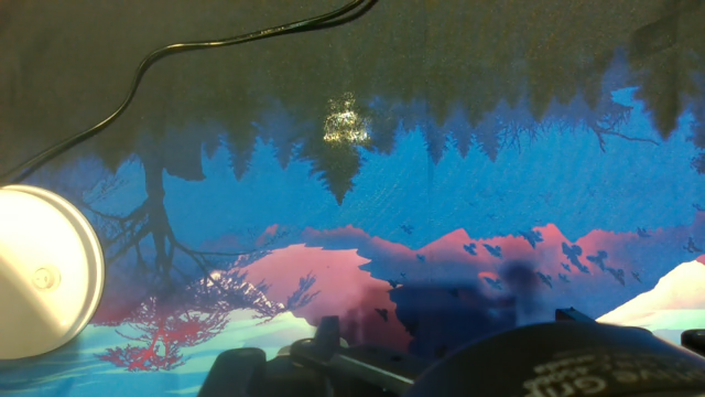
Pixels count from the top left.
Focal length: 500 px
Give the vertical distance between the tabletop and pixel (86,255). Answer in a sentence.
It's 18 millimeters up.

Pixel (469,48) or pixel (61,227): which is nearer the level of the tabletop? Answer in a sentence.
Pixel (469,48) is lower.

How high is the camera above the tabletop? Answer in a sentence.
It's 426 millimeters up.

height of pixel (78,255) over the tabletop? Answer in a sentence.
Its height is 21 millimeters.

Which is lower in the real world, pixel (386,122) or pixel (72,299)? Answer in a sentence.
Pixel (386,122) is lower.

